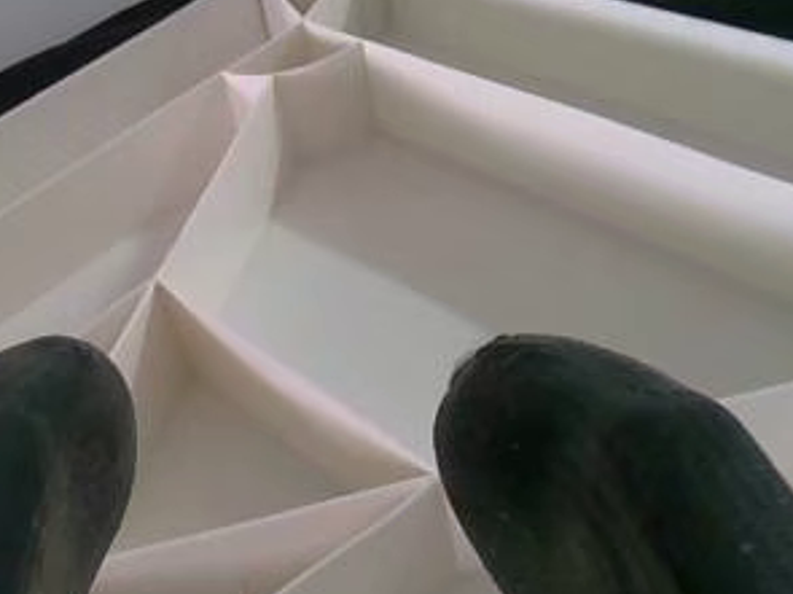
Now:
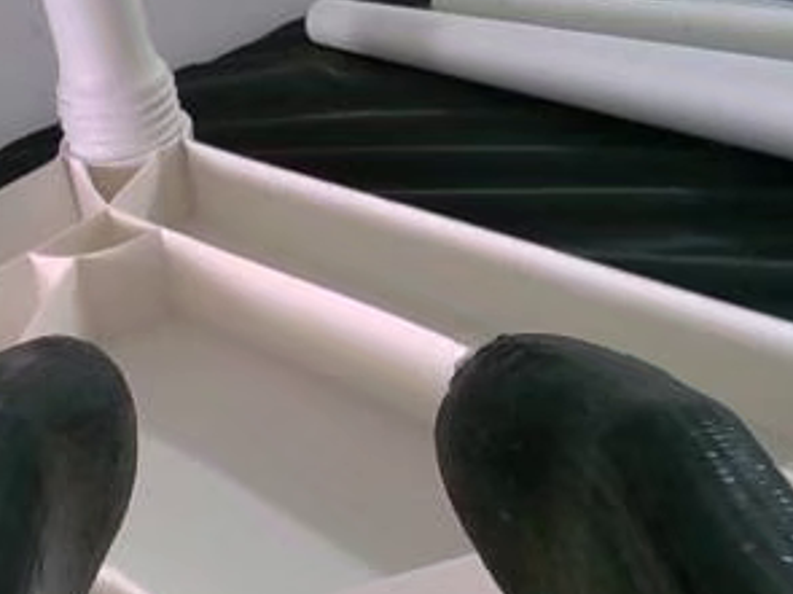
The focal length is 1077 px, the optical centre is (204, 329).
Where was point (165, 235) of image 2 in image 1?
[367, 48]
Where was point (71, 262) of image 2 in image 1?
[267, 80]
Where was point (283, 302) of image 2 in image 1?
[497, 116]
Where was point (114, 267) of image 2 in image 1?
[312, 85]
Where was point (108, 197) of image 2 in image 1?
[303, 9]
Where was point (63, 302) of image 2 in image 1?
[262, 123]
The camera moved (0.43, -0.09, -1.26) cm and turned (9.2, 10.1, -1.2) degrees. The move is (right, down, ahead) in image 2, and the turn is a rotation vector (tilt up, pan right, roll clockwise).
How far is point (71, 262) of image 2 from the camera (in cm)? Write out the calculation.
Match in image 1: (267, 80)
Lens distortion: small
Corrected for the turn = (267, 80) rotated by (-9.2, -10.1, 1.2) degrees = (80, 256)
Parallax in x = 80 - 71 = 9 px, too small to triangulate
Depth ≈ 35.9 cm
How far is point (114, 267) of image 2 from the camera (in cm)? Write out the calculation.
Match in image 1: (312, 85)
Lens distortion: small
Corrected for the turn = (312, 85) rotated by (-9.2, -10.1, 1.2) degrees = (124, 263)
Parallax in x = 124 - 114 = 10 px
Pixels from centre = 124 - 204 = -80 px
Depth = (focal length × move right - pixels from centre × move ahead) / parallax = (1077 × 0.43 - (-80) × (-1.26)) / 10 = (463.11 - 100.8) / 10 = 362.31 / 10 = 36.2 cm
